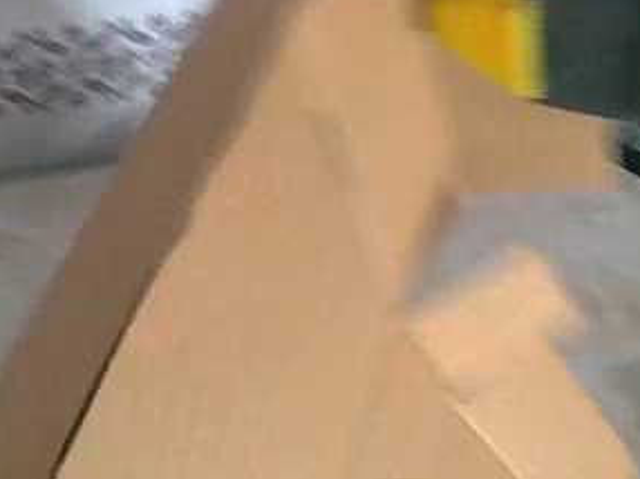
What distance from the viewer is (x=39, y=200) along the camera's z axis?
0.600 m

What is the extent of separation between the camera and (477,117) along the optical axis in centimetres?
30.2

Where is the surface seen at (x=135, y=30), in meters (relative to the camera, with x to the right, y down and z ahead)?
(-0.127, -0.145, 0.595)

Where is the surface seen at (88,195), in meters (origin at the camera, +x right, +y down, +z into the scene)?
(-0.165, -0.031, 0.612)

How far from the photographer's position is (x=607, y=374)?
0.582 metres

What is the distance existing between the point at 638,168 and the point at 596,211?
0.063 meters

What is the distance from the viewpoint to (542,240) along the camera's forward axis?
0.655m

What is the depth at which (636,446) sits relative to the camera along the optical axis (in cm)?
54.9

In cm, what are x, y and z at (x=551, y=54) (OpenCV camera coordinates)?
(6.1, -5.0, 24.9)

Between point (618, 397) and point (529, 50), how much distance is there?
373mm

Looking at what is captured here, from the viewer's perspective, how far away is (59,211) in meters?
0.597

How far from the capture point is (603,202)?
0.692 m

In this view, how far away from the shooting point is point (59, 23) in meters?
0.568

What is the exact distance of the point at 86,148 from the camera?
65.1 cm
